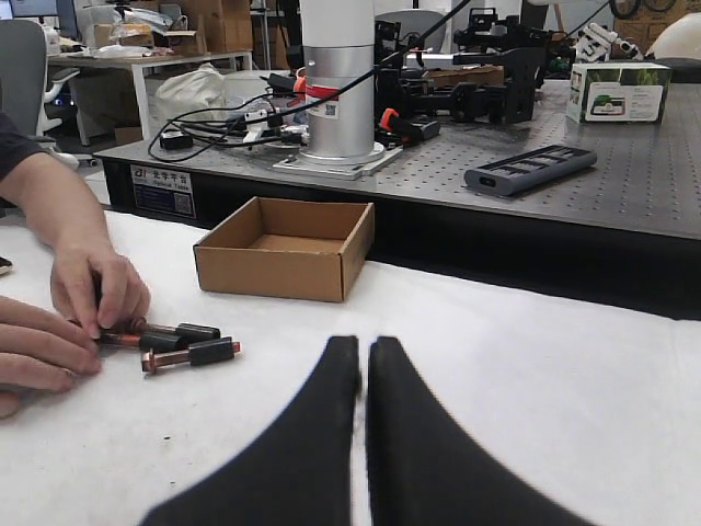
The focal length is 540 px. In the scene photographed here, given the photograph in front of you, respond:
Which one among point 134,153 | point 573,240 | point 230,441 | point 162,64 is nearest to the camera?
point 230,441

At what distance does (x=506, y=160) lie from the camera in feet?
2.220

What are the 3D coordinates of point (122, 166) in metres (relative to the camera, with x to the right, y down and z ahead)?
(-0.325, -0.104, 0.761)

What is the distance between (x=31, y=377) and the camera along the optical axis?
0.366 meters

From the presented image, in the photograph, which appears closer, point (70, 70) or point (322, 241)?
point (322, 241)

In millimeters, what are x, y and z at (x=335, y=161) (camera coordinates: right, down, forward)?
(-23, -104, 712)

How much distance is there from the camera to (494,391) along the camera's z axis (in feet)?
1.337

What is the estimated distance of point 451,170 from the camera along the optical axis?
720 millimetres

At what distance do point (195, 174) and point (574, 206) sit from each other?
47.1 cm

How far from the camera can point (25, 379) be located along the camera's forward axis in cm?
36.4

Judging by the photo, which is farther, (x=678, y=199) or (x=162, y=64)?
(x=162, y=64)

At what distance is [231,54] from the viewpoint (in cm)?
339.3

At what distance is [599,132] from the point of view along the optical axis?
88.9 cm

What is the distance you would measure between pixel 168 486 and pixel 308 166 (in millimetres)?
465

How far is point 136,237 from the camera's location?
2.329 ft

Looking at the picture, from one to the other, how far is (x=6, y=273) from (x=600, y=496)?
1.928 feet

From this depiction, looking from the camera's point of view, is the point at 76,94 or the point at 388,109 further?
the point at 76,94

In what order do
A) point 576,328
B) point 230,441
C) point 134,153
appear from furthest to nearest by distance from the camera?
point 134,153 > point 576,328 > point 230,441

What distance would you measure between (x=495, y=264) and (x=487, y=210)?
0.214 ft

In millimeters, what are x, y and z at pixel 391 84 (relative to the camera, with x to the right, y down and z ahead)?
(65, -259, 899)

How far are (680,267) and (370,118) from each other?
401mm

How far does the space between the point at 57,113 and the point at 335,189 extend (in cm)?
293.8

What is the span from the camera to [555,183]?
66.5 centimetres
